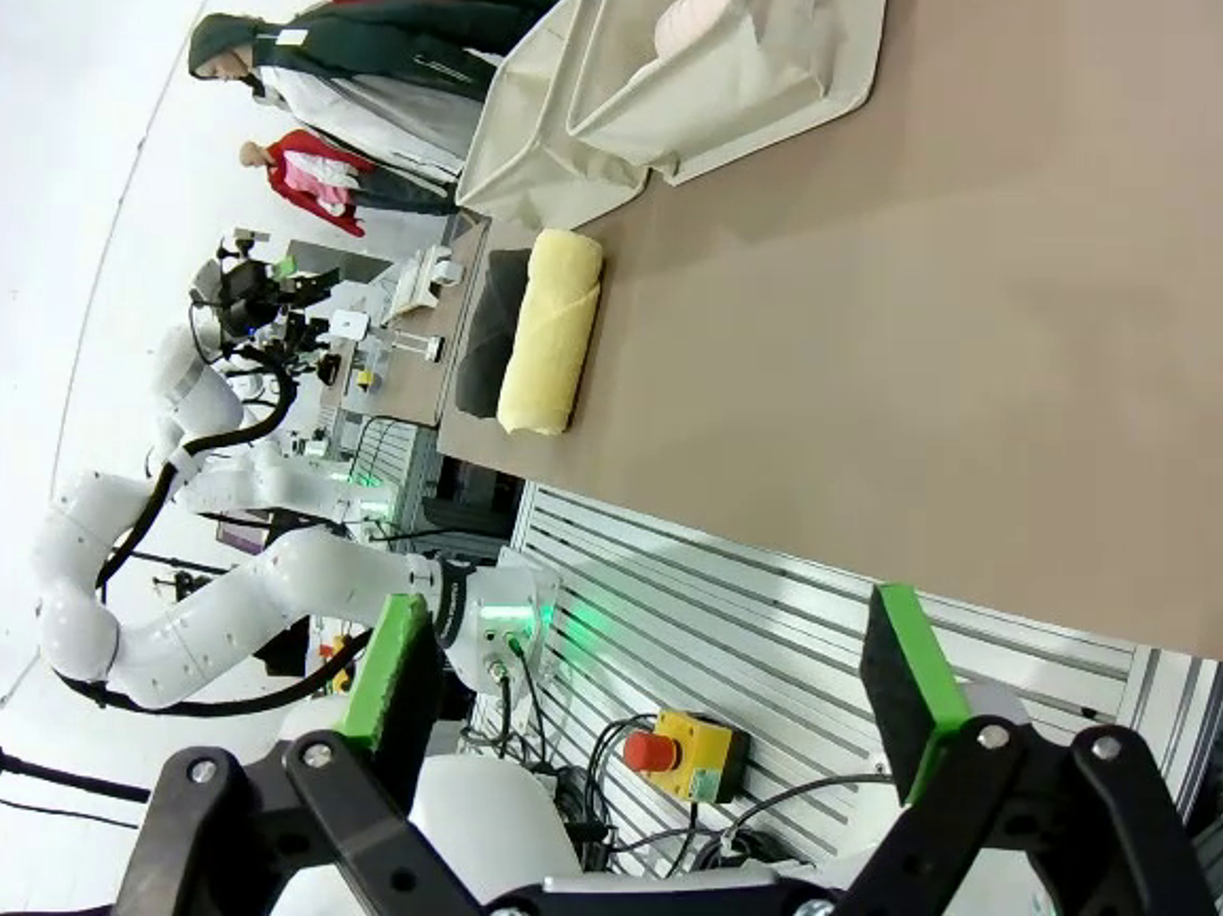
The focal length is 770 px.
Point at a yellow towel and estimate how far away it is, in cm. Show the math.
Location: (558, 310)
Endpoints: (530, 429), (573, 235)
Span in the image = sqrt((573 - 530)^2 + (429 - 235)^2) = 199 px
True span: about 21.0 cm
Depth = focal length * true span / span in the image = 770 * 21.0 / 199 = 81.3 cm
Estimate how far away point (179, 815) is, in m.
0.080
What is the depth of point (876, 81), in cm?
50.8
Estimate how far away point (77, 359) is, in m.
3.650
